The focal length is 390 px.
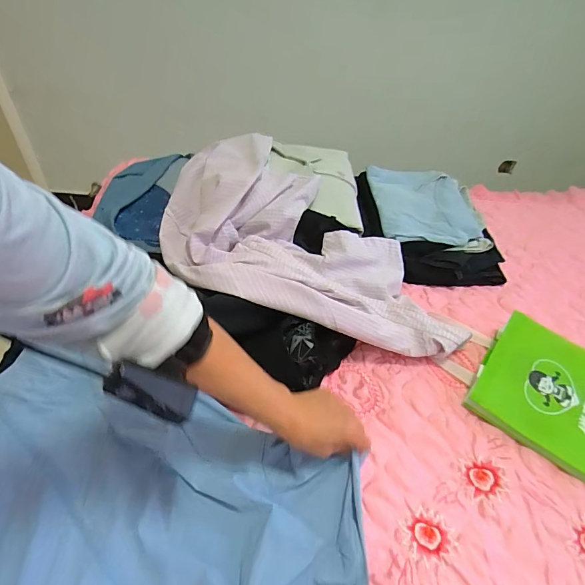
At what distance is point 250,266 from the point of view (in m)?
0.618

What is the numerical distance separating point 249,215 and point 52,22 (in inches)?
32.14

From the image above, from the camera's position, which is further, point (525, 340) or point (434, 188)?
point (434, 188)

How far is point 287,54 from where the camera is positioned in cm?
68.4

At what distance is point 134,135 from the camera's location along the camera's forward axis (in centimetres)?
115.5

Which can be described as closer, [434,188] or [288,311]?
[288,311]

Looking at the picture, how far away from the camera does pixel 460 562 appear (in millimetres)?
458

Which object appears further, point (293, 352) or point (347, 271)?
point (347, 271)

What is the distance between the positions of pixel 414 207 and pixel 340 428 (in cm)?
62.4

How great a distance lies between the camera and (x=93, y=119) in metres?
1.183

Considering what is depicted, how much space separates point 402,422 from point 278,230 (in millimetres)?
379

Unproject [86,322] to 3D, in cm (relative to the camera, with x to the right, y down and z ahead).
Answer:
(-15.1, 2.2, 28.4)

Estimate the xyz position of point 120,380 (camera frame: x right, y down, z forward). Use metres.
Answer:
(-0.132, 0.068, 0.299)

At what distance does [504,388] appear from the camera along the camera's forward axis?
597 mm

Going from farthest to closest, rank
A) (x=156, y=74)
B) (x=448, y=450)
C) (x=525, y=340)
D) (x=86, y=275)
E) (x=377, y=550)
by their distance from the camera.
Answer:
(x=156, y=74) > (x=525, y=340) > (x=448, y=450) > (x=377, y=550) > (x=86, y=275)

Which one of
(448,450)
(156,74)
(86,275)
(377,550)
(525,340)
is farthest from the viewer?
(156,74)

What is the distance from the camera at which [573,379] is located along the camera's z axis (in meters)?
0.611

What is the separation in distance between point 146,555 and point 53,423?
0.219 m

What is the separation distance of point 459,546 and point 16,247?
0.553m

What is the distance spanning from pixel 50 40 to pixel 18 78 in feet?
0.791

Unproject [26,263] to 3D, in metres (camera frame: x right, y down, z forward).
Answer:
(-0.159, -0.017, 0.232)

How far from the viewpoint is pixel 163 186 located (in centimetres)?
93.2

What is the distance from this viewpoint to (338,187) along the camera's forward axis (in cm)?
82.5
